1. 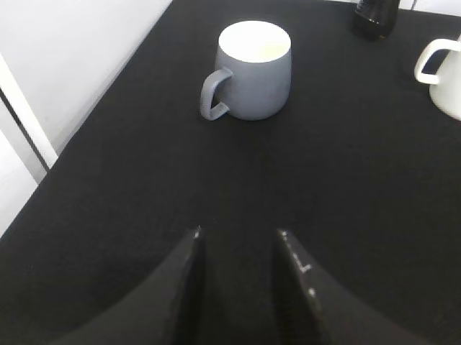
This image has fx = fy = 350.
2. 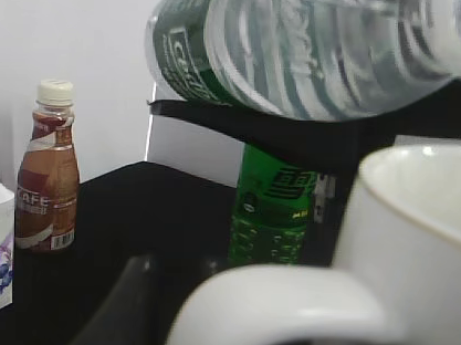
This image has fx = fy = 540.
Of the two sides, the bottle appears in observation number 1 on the right.
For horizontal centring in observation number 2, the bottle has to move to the right.
